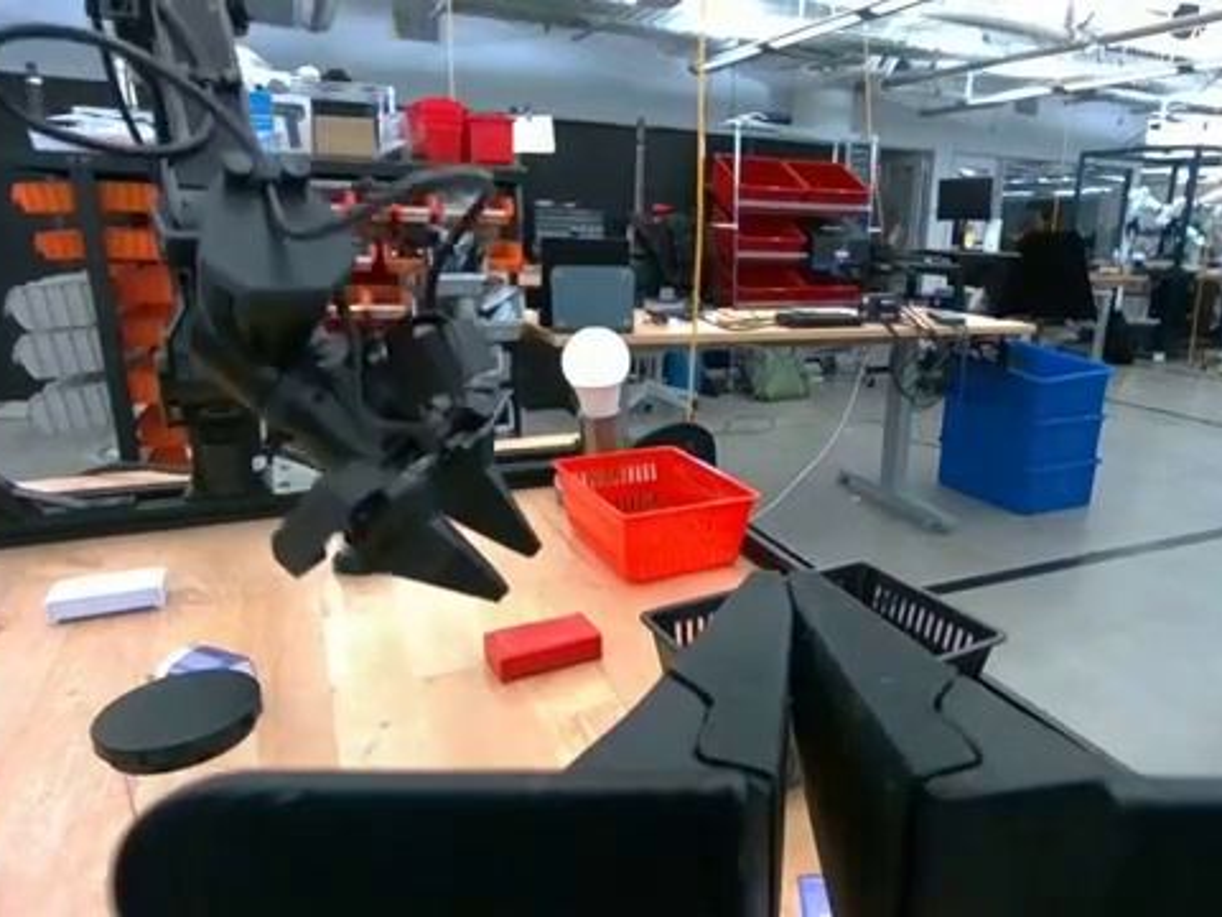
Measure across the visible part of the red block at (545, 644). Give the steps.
Physical size ≈ 6.3 cm
Edges: (488, 659), (597, 632)
Size in the image = √((597 - 488)² + (659 - 632)²) = 112 px
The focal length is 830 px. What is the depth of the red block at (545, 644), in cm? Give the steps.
Distance = focal length × physical size / size in the image = 830 × 6.3 / 112 = 46.7 cm
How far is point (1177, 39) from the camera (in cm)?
494.5
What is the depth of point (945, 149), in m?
5.194
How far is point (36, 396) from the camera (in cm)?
239.6
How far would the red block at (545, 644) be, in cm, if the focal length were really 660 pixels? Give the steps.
Distance = focal length × physical size / size in the image = 660 × 6.3 / 112 = 37.1 cm
